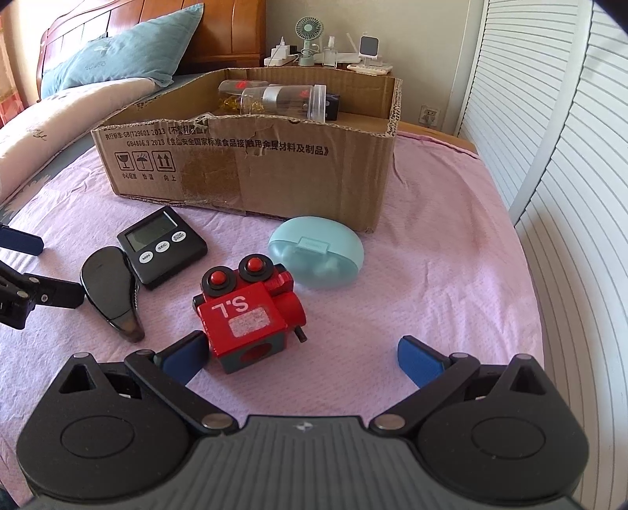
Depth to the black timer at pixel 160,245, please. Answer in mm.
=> 187 millimetres
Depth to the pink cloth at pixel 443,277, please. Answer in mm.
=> 185 millimetres
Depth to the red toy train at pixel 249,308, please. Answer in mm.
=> 134 millimetres
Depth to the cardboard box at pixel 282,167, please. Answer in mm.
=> 177 millimetres
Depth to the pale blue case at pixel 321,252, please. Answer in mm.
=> 169 millimetres
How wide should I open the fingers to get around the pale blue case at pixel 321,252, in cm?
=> 6 centimetres
